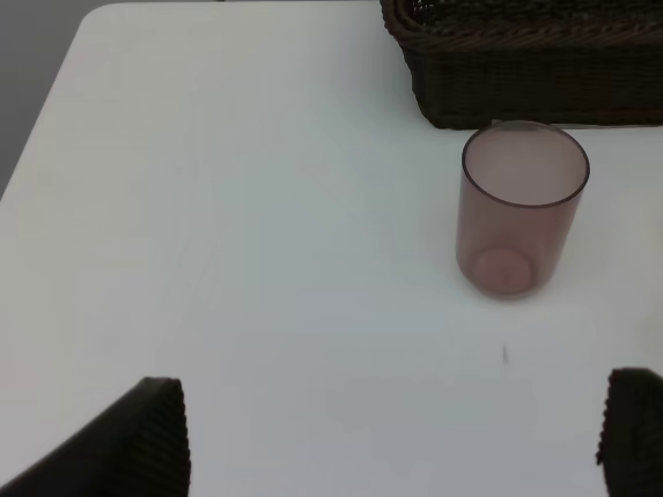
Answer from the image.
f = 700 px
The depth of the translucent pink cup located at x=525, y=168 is 40.6 cm.
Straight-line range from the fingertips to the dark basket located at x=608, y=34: 39.0 cm.
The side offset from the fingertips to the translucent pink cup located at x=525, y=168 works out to 8.5 cm to the right.
